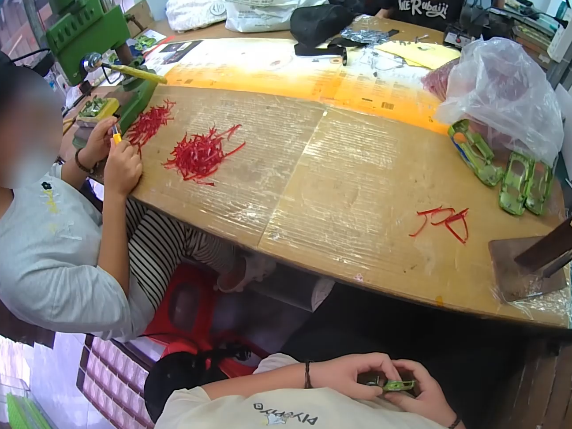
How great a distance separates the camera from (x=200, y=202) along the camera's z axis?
1.458ft

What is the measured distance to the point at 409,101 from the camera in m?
0.489

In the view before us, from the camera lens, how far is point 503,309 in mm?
276

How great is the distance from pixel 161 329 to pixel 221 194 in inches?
21.29

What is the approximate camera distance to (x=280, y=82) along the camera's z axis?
22.42 inches

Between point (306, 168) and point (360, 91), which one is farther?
point (360, 91)

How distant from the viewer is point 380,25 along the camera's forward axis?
2.256ft

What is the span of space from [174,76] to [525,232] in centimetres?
93.0

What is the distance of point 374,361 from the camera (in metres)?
0.334

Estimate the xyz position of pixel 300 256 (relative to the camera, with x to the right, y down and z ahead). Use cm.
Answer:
(1.9, 5.8, 37.5)

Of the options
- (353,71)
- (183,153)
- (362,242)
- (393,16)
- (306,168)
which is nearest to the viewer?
(362,242)

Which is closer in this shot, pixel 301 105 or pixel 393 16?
pixel 301 105

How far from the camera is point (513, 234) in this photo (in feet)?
1.054

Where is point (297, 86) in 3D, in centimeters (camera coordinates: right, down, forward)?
(1.5, -28.0, 55.2)

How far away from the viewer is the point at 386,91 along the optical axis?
1.678 ft

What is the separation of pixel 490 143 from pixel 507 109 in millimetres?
178

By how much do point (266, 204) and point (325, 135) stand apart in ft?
0.542

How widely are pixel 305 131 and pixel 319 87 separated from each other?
0.465 feet

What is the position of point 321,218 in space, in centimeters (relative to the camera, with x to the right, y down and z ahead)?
(5.1, 0.5, 39.6)

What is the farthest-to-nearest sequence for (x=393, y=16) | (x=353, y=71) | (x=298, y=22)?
(x=393, y=16)
(x=298, y=22)
(x=353, y=71)

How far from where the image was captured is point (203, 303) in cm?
105.9

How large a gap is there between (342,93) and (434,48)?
39.2 cm

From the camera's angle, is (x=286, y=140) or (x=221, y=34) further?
(x=221, y=34)
